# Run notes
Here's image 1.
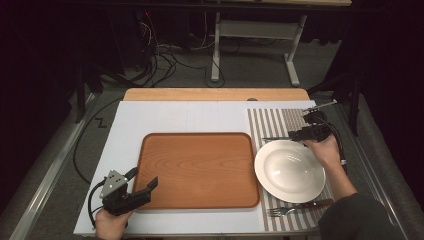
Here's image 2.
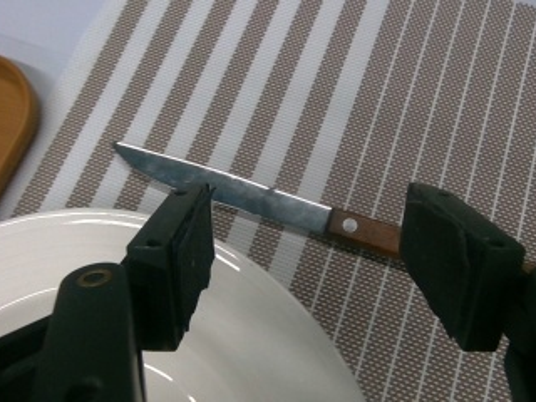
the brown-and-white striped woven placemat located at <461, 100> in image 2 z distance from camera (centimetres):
17.8
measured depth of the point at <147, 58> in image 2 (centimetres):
19.2
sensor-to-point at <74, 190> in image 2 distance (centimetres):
17.6
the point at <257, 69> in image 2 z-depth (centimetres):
18.8
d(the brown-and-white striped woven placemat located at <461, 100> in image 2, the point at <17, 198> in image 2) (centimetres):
22.1
